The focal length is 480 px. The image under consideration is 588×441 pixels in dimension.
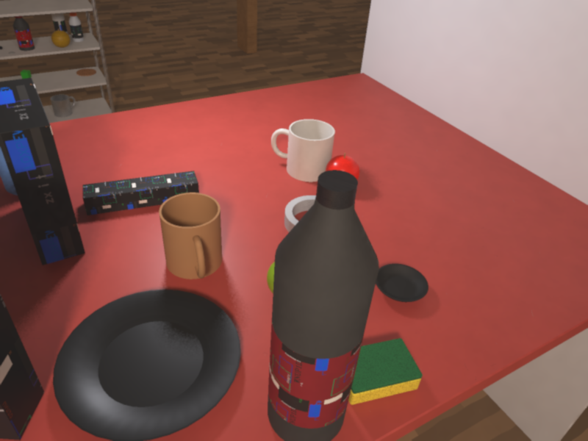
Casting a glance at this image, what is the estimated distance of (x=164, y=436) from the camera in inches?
19.47

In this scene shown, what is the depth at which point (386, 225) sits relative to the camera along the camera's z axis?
0.830 m

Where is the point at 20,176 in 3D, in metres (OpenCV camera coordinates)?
(-0.351, -0.056, 0.613)

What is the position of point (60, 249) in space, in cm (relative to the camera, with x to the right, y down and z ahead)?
(-34.2, 4.3, 70.2)

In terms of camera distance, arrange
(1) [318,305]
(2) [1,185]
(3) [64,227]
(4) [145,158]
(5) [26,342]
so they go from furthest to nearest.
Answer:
(4) [145,158] → (2) [1,185] → (3) [64,227] → (5) [26,342] → (1) [318,305]

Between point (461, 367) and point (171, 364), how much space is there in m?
0.360

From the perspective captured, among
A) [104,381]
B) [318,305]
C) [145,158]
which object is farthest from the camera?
[145,158]

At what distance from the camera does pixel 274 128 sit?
109.3cm

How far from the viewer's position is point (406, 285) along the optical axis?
70.9cm

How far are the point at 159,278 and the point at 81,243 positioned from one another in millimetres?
132

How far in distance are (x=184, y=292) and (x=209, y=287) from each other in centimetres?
4.5

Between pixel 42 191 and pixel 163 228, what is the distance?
16.5cm

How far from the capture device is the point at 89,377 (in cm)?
55.3

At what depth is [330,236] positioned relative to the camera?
1.184ft

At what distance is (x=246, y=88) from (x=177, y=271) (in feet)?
7.667

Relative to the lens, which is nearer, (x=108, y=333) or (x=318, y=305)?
(x=318, y=305)

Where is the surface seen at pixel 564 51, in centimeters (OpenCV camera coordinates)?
(49.8, -31.1, 88.2)

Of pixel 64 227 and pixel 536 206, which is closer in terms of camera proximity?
pixel 64 227

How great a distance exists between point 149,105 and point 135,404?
2.308m

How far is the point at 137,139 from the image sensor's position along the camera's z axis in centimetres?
101.4

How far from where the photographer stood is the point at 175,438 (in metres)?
0.510

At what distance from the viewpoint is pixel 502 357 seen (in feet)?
2.036
